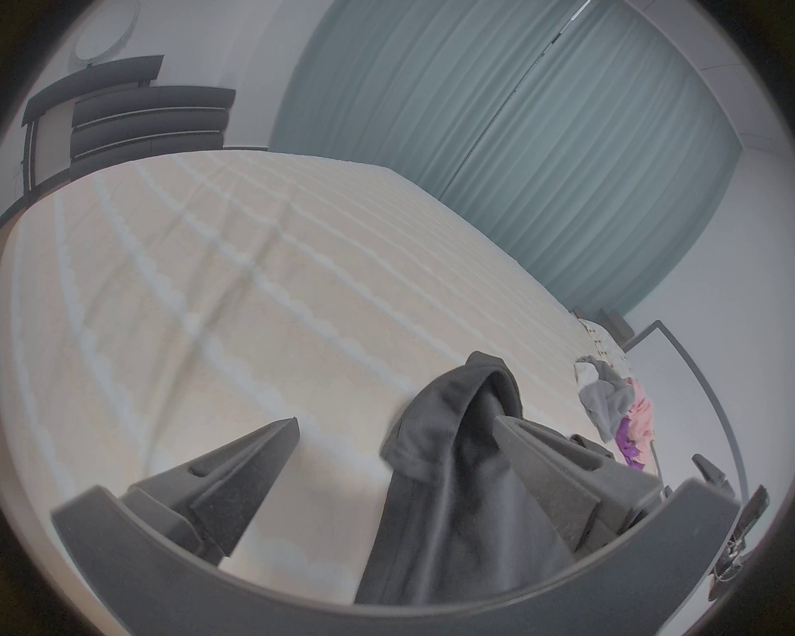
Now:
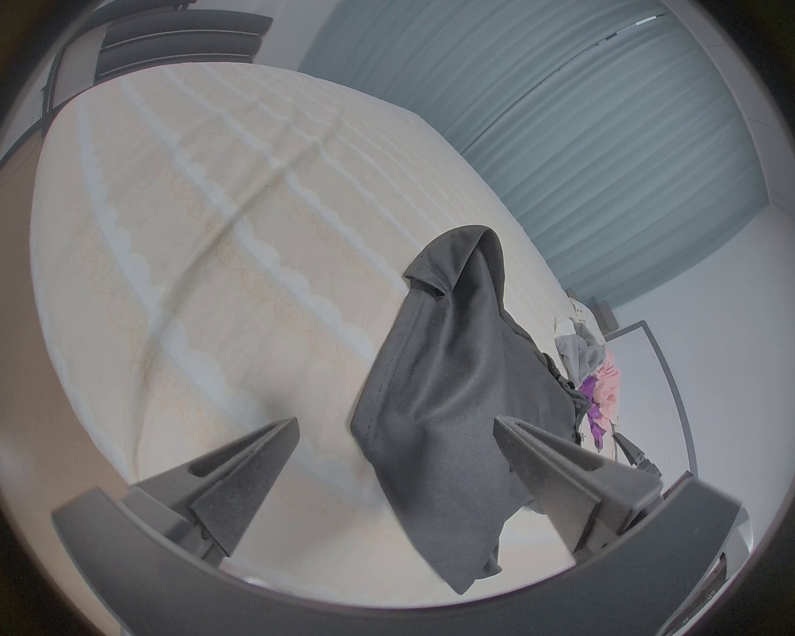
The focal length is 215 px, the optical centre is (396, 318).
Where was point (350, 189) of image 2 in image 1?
[296, 326]
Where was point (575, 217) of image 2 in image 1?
[568, 234]
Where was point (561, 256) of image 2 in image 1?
[562, 276]
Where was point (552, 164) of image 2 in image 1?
[534, 185]
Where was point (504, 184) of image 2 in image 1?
[490, 216]
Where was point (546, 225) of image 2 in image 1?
[541, 248]
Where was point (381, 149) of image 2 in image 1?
[344, 232]
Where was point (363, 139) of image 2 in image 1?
[319, 226]
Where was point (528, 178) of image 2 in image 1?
[512, 206]
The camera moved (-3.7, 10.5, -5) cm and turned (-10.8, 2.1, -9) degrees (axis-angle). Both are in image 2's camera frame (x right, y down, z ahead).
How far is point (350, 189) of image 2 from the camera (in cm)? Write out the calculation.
Same point in image 1: (296, 326)
Lens distortion: too large to triangulate
Estimated depth: about 21.4 cm
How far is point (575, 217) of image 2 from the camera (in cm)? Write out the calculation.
Same point in image 1: (568, 234)
Lens distortion: too large to triangulate
Estimated depth: about 110.4 cm
